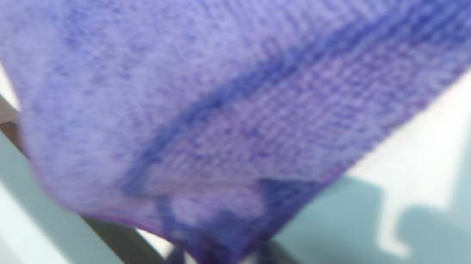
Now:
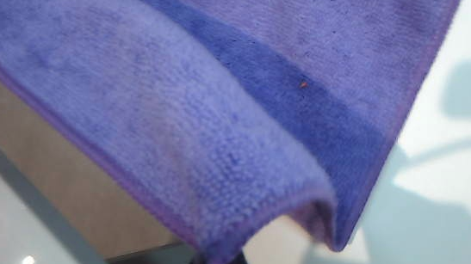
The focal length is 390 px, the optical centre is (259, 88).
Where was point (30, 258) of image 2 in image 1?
out of view
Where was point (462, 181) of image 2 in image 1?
out of view
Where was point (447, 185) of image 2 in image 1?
out of view
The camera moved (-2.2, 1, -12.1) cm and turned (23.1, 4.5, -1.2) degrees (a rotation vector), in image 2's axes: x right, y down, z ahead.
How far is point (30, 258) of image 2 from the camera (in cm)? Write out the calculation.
Match in image 1: out of view, so can't triangulate
Estimated depth ≈ 29.5 cm
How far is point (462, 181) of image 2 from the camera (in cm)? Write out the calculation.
Match in image 1: out of view, so can't triangulate
Estimated depth ≈ 16.6 cm
